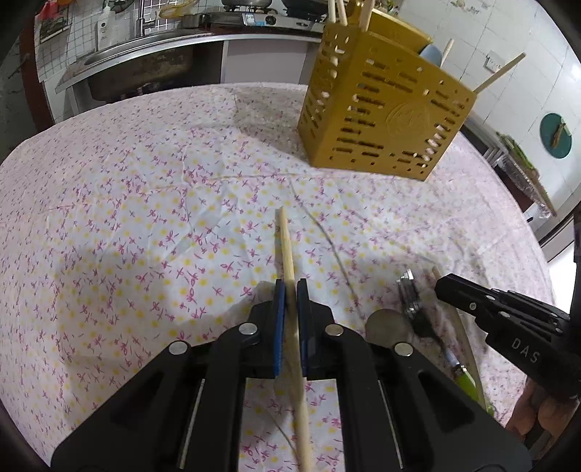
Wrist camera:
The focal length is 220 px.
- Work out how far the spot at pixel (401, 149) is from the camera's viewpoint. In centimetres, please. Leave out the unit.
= 19
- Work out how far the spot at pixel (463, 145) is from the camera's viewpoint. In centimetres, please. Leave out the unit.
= 37
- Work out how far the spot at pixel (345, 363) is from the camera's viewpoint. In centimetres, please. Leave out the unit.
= 6
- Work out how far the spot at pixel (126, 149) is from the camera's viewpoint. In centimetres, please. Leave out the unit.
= 16
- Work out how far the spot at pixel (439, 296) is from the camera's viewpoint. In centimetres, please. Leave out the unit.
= 14
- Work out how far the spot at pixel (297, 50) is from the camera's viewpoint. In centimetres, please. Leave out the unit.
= 88
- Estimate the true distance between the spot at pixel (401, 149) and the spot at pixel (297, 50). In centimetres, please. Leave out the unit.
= 110
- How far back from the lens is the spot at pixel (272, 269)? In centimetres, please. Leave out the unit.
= 14
